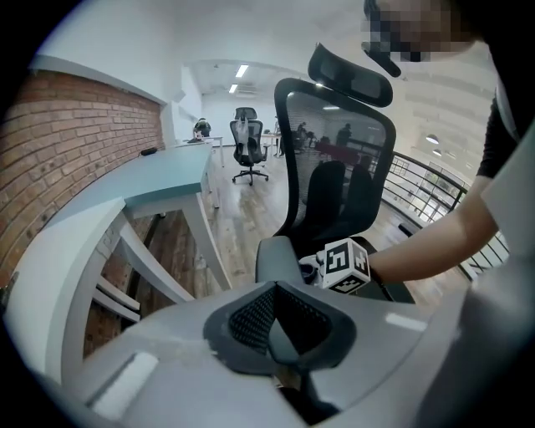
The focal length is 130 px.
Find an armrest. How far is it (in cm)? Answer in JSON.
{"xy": [276, 260], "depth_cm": 23.5}
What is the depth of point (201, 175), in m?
0.297
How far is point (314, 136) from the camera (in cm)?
33.2
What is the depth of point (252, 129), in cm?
157.4
